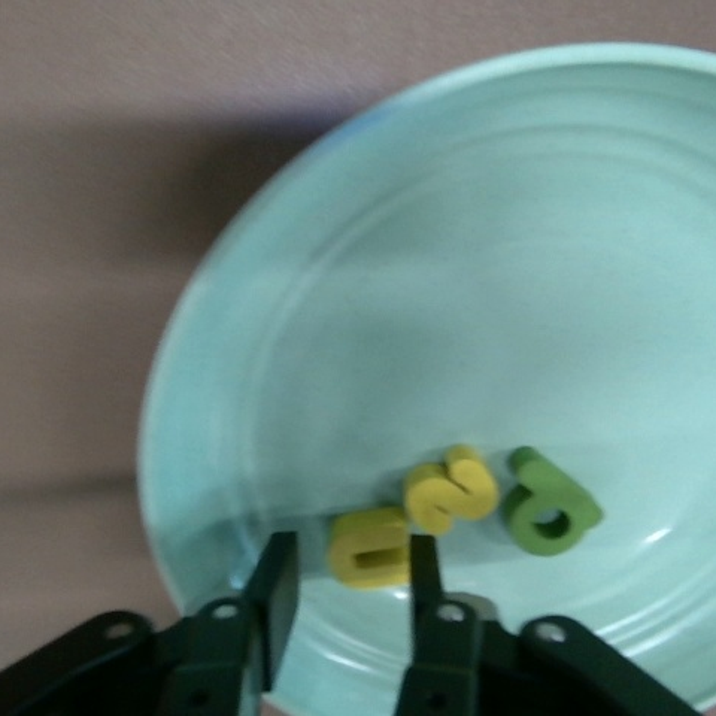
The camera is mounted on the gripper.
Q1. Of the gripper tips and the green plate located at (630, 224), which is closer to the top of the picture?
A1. the green plate located at (630, 224)

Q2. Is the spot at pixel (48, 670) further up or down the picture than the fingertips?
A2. down

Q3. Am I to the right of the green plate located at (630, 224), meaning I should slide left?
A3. no

